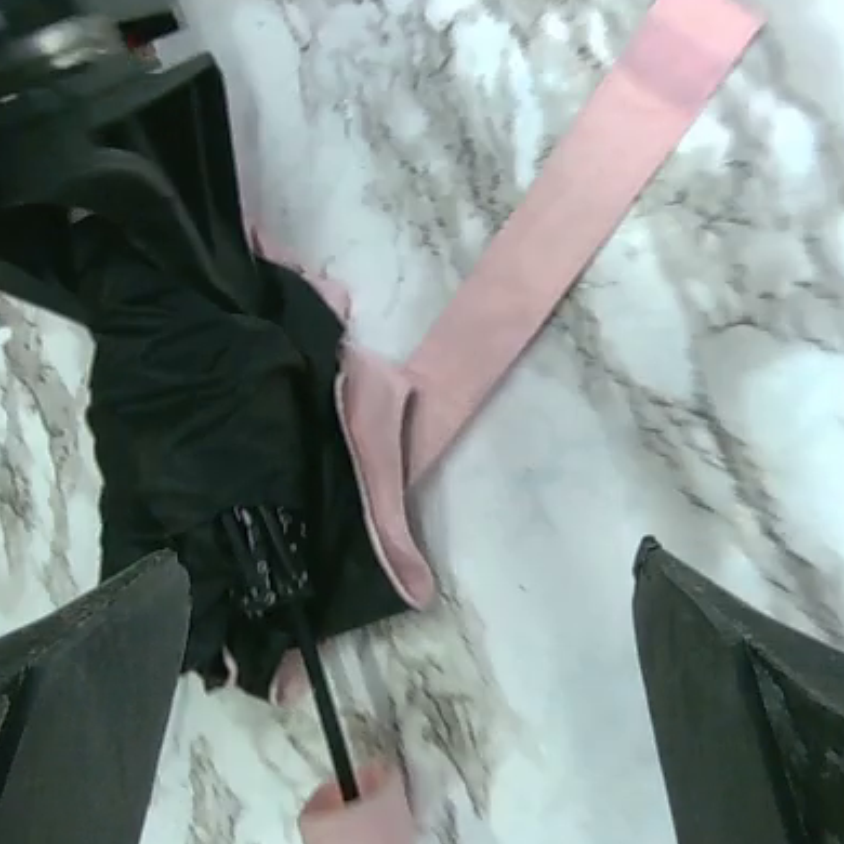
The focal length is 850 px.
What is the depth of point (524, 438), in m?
0.265
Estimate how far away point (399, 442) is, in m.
0.267
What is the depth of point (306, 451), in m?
0.246
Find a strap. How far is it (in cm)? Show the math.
Position in the image: (691, 37)
Endpoints: (520, 205), (591, 254)
Size in pixels = √((591 - 520)² + (254 - 205)²) = 86 px
True size ≈ 2.7 cm
Distance from the camera = focal length × true size / size in pixels = 850 × 2.7 / 86 = 26.7 cm
